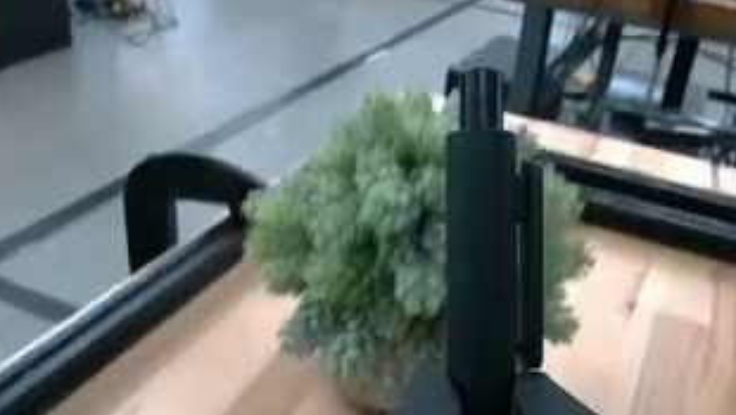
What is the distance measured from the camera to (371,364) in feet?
1.02

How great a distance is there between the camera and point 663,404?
1.230 feet

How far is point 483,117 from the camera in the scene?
10.5cm

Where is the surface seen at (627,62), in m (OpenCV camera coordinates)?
(1.005, -0.555, 2.942)

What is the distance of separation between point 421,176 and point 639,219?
11.41 inches

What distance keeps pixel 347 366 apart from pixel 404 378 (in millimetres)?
25

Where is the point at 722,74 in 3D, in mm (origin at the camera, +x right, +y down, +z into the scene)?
(1462, -547, 3098)

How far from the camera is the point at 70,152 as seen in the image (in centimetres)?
259.5

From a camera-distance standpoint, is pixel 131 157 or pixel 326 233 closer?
pixel 326 233

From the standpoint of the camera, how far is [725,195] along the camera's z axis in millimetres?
564

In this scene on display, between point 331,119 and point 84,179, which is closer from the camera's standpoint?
point 84,179

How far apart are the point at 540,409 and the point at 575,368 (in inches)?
13.07

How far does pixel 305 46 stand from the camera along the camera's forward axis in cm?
374.1

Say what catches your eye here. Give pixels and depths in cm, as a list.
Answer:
- black pen (480,252): 9.8 cm

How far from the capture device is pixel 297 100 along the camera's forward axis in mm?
3106

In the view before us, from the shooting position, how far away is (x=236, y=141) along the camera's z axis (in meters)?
2.75

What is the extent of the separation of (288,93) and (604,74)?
1263 millimetres
